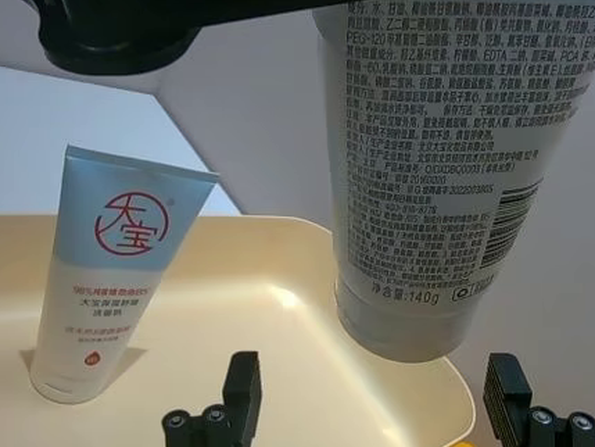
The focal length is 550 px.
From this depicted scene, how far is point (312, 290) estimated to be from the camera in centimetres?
53.1

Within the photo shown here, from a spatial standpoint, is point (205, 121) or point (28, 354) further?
point (205, 121)

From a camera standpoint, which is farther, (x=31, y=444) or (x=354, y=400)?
(x=354, y=400)

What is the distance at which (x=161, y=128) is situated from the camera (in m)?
0.69

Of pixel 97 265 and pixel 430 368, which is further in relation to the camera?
pixel 430 368

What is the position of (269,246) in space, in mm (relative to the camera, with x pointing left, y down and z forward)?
(25, 22, 510)

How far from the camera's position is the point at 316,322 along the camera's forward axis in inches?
20.37

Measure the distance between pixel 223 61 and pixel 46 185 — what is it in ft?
0.83

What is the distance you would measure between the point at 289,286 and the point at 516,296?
0.22m

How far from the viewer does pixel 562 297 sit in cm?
36.9

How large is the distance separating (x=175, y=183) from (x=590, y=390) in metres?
0.30

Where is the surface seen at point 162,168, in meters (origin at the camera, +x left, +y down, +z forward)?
(0.068, -0.028, 0.286)

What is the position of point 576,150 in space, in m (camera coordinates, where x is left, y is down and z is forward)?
(-0.192, -0.050, 0.364)

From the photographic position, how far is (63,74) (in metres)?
0.69

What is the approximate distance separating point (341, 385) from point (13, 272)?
270mm

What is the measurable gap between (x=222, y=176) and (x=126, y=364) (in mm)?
320

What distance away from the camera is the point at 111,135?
643mm

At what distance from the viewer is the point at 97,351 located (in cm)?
32.8

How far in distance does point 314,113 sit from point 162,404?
31.3 cm

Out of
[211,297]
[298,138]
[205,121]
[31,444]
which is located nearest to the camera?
[31,444]

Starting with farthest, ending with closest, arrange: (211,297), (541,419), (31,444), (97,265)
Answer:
(211,297)
(31,444)
(97,265)
(541,419)

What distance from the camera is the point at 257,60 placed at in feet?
2.04

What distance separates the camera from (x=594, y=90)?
0.36 metres
